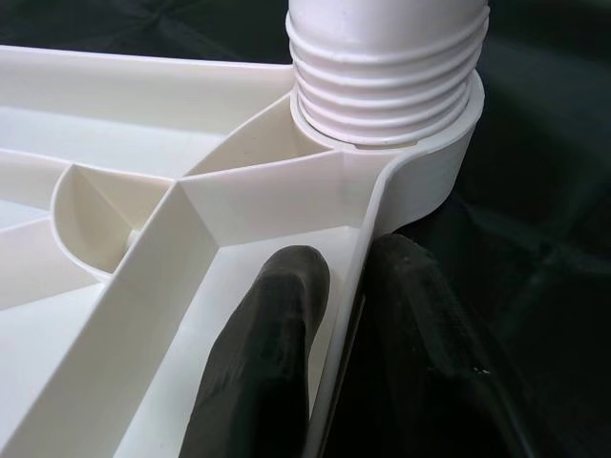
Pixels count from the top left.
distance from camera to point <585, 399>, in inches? 3.6 inches
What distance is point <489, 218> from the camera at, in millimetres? 122 millimetres
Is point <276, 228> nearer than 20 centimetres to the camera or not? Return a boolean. true
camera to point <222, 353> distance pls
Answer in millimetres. 64 millimetres
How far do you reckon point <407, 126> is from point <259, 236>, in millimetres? 63 millimetres
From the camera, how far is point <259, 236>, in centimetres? 13.7 centimetres
